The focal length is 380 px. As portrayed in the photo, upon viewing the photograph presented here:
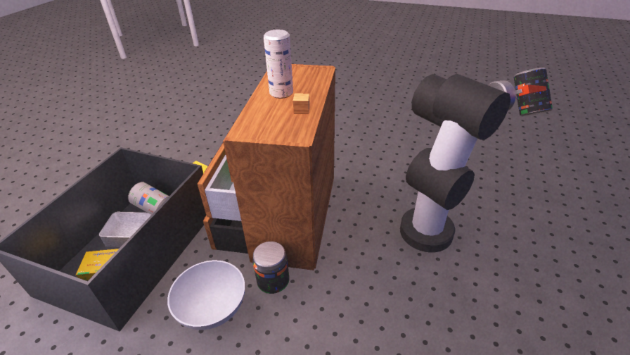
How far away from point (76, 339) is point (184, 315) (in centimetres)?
22.6

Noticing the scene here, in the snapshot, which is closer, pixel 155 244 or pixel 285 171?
pixel 285 171

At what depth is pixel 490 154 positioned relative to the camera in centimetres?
126.5

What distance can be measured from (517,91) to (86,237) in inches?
45.09

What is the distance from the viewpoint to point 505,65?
1.810 m

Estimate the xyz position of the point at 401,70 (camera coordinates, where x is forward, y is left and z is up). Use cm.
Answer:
(178.7, -41.1, 50.4)

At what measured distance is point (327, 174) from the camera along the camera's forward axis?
3.249 ft

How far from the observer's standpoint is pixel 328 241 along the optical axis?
38.98 inches

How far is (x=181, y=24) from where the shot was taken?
2390 mm

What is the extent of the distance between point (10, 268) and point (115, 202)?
29.9cm

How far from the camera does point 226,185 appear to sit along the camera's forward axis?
3.055 ft

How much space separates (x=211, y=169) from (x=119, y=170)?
1.191 ft

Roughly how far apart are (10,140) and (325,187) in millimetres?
1237

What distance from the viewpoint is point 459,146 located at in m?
0.802

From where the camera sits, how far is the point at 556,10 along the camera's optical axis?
2363 millimetres

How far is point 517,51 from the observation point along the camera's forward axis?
6.339 feet

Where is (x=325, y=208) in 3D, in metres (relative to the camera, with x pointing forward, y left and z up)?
(1.032, -0.030, -0.085)

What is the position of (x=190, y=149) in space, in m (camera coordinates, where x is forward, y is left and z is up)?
(1.325, 0.438, 0.097)

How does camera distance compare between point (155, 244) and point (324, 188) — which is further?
point (324, 188)

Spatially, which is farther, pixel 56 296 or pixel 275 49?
pixel 56 296

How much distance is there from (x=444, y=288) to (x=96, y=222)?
90.5 cm
